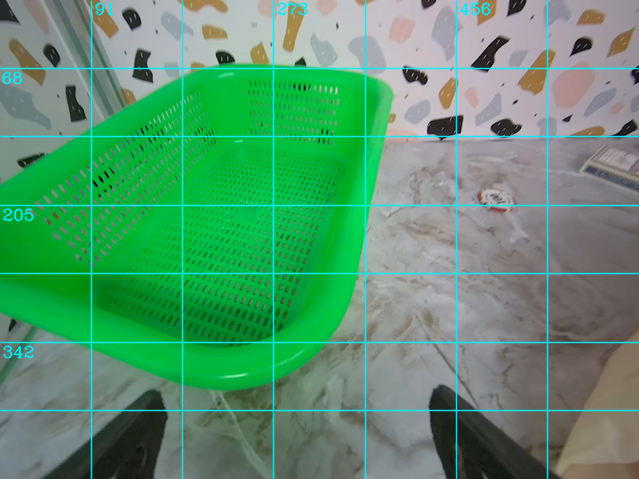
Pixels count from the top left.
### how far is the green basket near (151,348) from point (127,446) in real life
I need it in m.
Approx. 0.051 m

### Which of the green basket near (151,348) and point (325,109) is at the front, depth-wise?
The green basket near (151,348)

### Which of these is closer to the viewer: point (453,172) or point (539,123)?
Point (453,172)

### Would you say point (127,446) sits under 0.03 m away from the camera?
No

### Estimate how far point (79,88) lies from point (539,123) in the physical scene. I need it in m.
Approx. 0.710 m

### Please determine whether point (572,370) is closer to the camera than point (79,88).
Yes

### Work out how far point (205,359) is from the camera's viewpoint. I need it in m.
Approx. 0.108 m

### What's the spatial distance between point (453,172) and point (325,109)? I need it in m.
Approx. 0.191 m

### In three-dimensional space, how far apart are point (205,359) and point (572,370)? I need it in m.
Approx. 0.257 m

